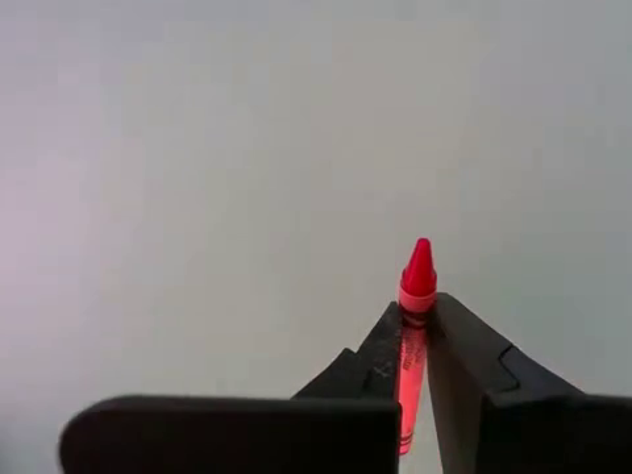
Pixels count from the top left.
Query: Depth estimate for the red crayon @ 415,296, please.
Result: 3.7 inches.
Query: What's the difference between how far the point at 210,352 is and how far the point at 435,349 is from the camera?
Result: 5.1 inches.
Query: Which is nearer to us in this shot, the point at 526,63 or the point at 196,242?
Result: The point at 526,63.
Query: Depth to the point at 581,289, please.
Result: 5.7 inches.
